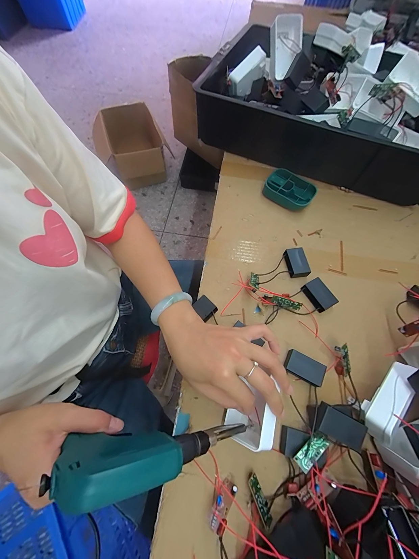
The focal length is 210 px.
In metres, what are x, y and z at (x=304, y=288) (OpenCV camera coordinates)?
(0.149, 0.014, 0.336)

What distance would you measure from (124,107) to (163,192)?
2.156 ft

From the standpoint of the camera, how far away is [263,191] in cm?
41.8

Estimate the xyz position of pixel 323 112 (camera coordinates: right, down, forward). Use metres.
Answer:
(0.211, -0.310, 0.396)

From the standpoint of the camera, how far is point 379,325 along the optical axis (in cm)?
32.8

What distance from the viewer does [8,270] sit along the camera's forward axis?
0.592 ft

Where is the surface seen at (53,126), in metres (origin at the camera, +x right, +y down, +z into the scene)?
(-0.153, -0.150, 0.209)

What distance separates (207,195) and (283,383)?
1.343m

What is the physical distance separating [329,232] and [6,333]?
0.478 metres

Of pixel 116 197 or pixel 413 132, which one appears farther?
pixel 413 132

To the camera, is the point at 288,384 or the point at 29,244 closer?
the point at 29,244

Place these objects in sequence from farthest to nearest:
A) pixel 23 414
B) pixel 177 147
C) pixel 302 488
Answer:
pixel 177 147 > pixel 302 488 > pixel 23 414

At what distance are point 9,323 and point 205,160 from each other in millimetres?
1440

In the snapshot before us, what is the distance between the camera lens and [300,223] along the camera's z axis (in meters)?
0.401

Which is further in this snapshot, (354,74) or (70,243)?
(354,74)

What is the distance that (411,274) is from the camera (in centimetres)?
37.2

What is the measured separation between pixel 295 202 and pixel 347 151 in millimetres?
111

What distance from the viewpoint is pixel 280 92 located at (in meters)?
0.420

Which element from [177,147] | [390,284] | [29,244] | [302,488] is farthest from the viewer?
[177,147]

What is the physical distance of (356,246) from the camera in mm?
386

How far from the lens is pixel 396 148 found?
0.348 metres

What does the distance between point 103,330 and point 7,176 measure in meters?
0.231

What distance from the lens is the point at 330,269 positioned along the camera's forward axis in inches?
14.45
